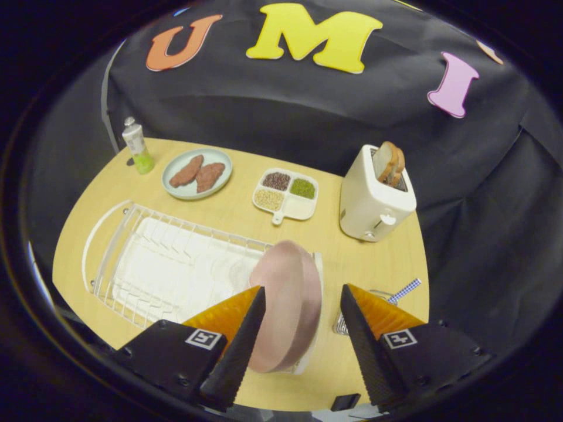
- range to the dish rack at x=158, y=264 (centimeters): 33.5
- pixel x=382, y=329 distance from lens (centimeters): 7.1
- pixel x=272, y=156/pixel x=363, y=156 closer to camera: pixel x=363, y=156
